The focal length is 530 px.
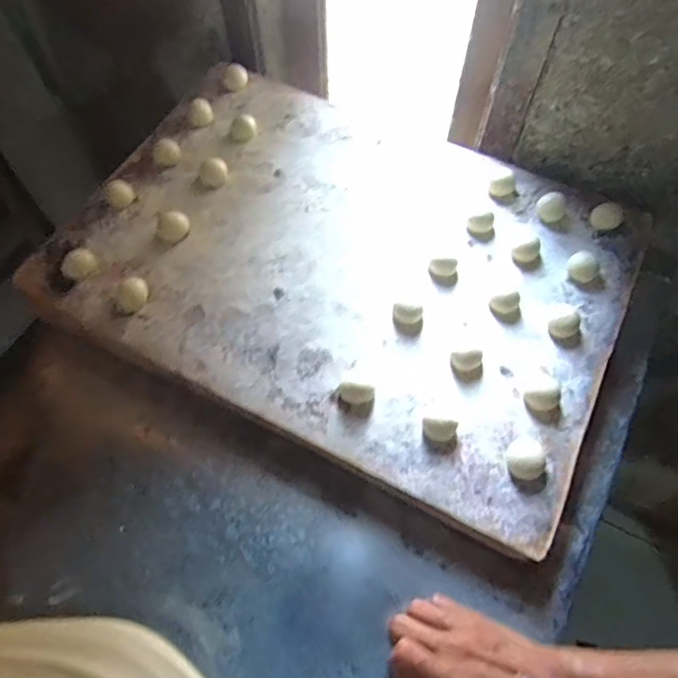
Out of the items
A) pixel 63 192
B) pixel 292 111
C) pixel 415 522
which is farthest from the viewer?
pixel 63 192

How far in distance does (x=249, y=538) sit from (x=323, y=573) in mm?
75

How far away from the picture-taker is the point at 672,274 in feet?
2.358

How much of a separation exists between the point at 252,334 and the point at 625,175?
1.593 feet

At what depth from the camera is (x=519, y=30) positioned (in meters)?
0.577

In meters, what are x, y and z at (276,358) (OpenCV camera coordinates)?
(-0.064, 0.020, 0.543)

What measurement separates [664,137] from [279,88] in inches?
19.01

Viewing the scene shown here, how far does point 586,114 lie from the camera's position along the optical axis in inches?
24.05

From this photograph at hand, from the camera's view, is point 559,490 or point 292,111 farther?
point 292,111

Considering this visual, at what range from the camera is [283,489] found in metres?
0.516

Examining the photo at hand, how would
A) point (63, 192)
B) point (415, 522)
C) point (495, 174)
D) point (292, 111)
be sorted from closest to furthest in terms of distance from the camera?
point (415, 522), point (495, 174), point (292, 111), point (63, 192)

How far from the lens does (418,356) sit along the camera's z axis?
0.544m

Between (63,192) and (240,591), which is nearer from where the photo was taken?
(240,591)

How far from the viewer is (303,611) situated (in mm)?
472

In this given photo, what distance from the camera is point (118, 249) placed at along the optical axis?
1.992 feet

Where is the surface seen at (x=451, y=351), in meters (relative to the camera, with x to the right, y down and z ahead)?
(0.115, 0.012, 0.542)

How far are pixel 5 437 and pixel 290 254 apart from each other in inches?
14.22

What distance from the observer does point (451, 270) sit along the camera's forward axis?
57.3 cm

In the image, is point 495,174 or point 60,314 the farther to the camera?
point 495,174

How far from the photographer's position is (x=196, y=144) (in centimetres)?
68.1

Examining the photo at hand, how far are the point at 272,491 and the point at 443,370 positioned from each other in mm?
207

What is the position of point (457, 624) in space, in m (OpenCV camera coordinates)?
(0.095, 0.229, 0.428)

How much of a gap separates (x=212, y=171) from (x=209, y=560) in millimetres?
441
